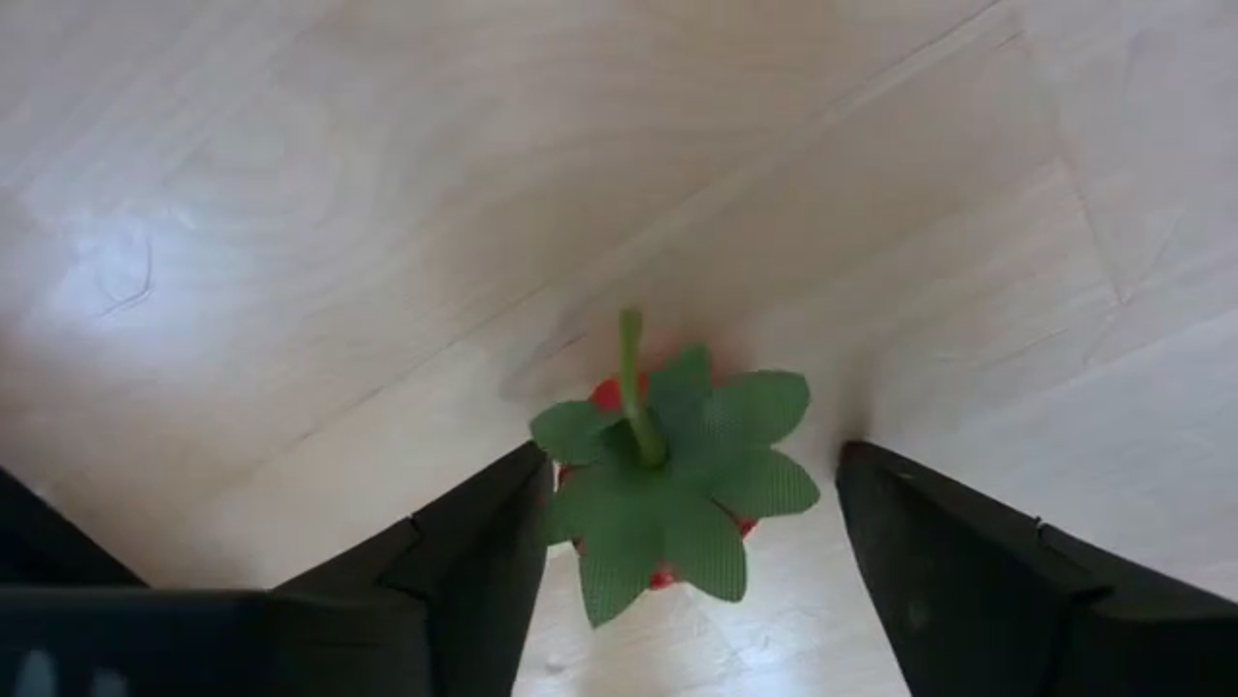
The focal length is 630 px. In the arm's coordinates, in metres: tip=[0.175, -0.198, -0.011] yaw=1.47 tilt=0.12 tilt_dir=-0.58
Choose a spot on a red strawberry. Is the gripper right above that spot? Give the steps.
Red strawberry: pixel (658, 483)
Spot straight below the gripper: (683, 464)
Offset right in the picture ≈ -0.004 m
Offset up in the picture ≈ 0.003 m
Picture right, in the arm's axes = (cos(yaw), sin(yaw)) = (cos(1.47), sin(1.47)) = (0.101, 0.995)
Picture up, in the arm's axes = (-sin(yaw), cos(yaw)) = (-0.995, 0.101)
Move = offset right × picture right + offset up × picture up = -0.004 × (0.101, 0.995) + 0.003 × (-0.995, 0.101) = (-0.003, -0.004) m
New position = tip + move = (0.175, -0.198) + (-0.003, -0.004) = (0.172, -0.202) m
Length of the move = √((-0.003)² + (-0.004)²) = 0.005 m
Lined up (within 0.02 m)? 0.005 < 0.02, so yes
